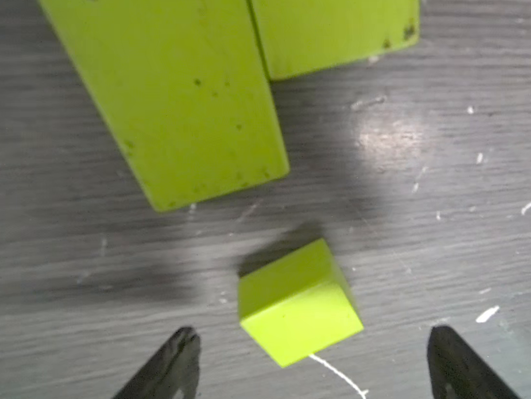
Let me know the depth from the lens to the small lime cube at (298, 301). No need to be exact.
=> 9 cm.
